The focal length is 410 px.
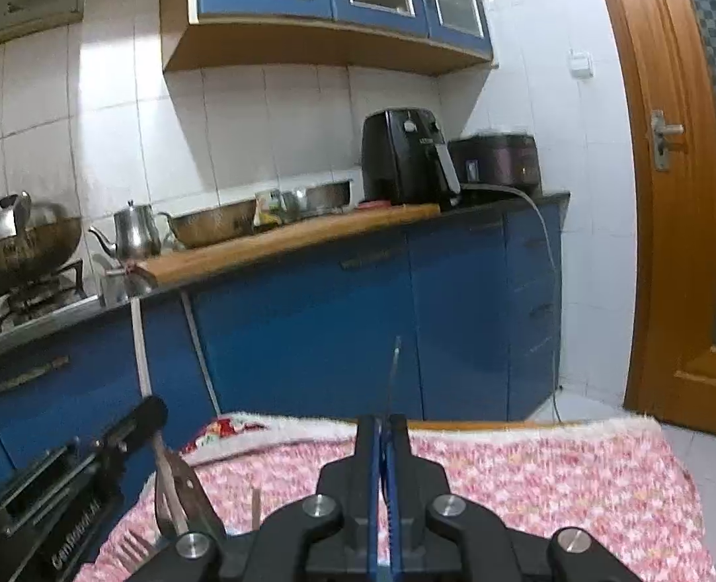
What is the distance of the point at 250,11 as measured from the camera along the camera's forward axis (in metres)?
0.760

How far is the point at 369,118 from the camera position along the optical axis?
112.8 cm

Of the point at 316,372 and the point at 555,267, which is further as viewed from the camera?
the point at 555,267

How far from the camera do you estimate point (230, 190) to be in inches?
43.91

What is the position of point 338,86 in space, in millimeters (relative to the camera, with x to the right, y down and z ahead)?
(-75, -711, 1282)

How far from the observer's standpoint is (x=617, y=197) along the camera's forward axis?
1124 mm

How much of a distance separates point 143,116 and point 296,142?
491 mm

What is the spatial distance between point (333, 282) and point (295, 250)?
0.102 m

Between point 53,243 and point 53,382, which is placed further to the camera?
point 53,243

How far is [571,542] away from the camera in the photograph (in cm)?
5.8

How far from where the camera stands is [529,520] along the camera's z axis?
0.289 m

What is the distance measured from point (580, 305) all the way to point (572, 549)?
1493 mm

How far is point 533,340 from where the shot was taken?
125.9cm

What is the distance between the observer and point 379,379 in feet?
2.823

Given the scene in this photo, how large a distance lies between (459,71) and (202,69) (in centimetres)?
100.3

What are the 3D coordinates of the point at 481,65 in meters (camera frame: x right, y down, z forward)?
(0.471, -0.898, 1.372)

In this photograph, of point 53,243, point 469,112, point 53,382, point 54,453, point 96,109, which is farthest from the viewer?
point 469,112

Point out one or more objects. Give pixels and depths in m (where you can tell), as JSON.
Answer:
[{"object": "thin metal utensil", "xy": [393, 377]}, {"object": "fork", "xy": [135, 553], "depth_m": 0.303}]
